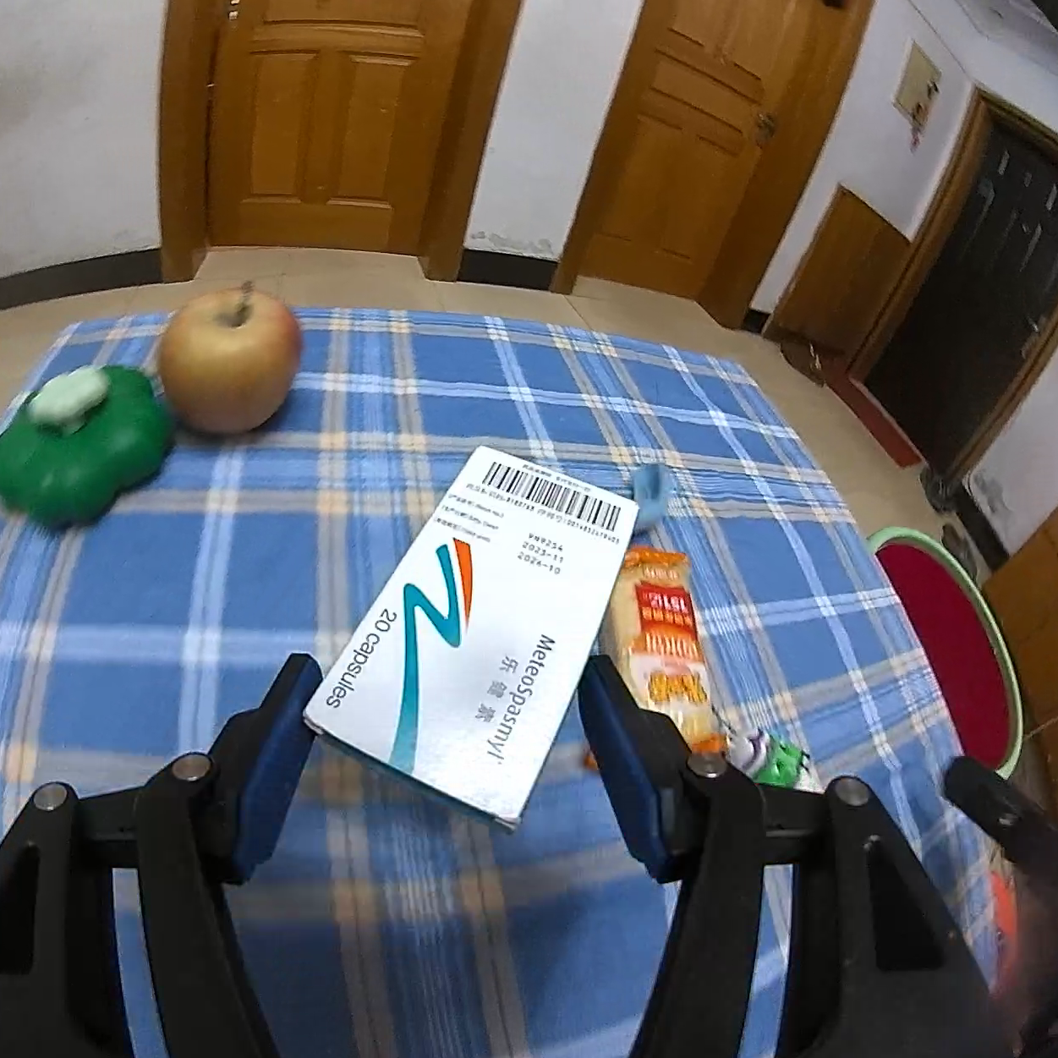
1. Measured from the camera, is the orange snack packet closer or farther than the white medicine box at pixel (471, 632)?
farther
2. Horizontally in the photo, is the path from the apple to the orange snack packet to the right or to the left?
right
3. Check this for me: is the white medicine box at pixel (471, 632) narrower than 9 cm?
yes
4. Is the small green wrapper at a smaller or larger distance from the camera than the blue scrap? Say closer or farther.
closer
5. To get to the white medicine box at pixel (471, 632), must the blue scrap move right or left in the picture?
left
6. To bring the apple to the small green wrapper, should the robot move it toward the left or the right side of the image?
right
7. Moving the apple toward the orange snack packet: up or down, as seen in the picture?
down
8. Horizontally, relative to the green flower-shaped container at pixel (78, 454), is the orange snack packet left or right in the picture?
right
